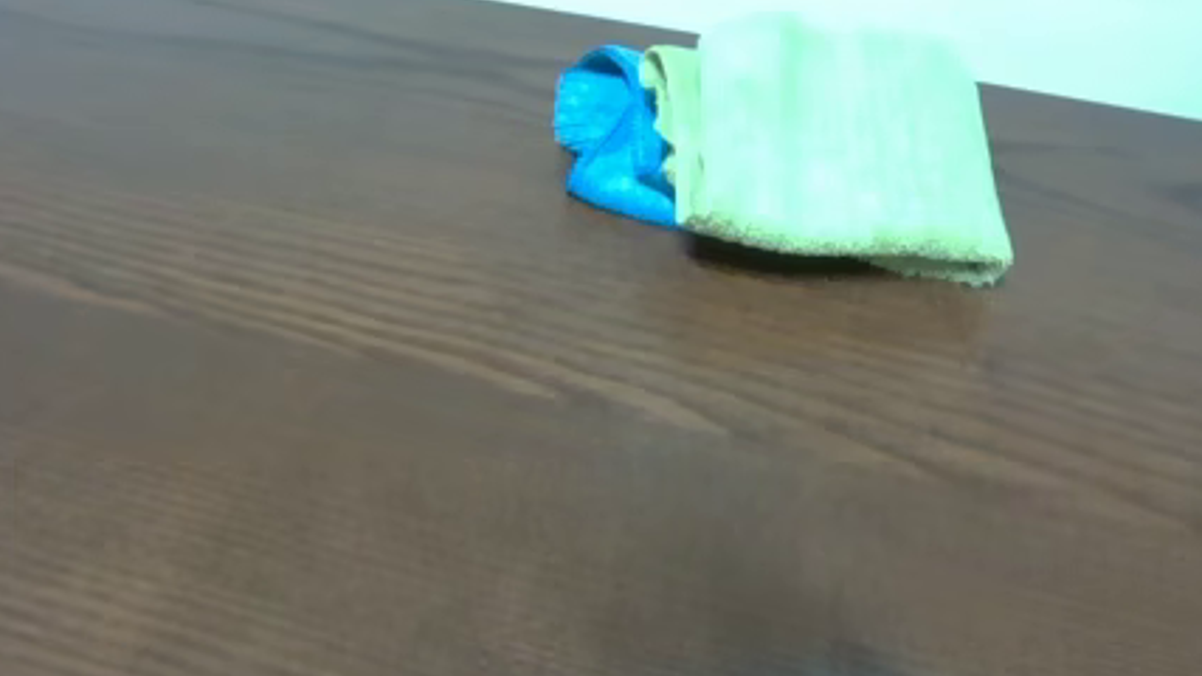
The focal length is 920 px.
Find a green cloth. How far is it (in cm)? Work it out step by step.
Position in the image: (817, 119)
Edge pixels: (661, 116), (989, 165)
Size in the image = sqrt((989 - 661)**2 + (165 - 116)**2) = 332 px
Physical size ~ 14.4 cm
Depth = focal length * physical size / size in the image = 920 * 14.4 / 332 = 39.9 cm
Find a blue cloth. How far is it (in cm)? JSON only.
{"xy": [603, 119], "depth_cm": 43.5}
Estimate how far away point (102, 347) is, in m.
0.34
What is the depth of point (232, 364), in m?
0.34
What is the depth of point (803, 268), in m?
0.41
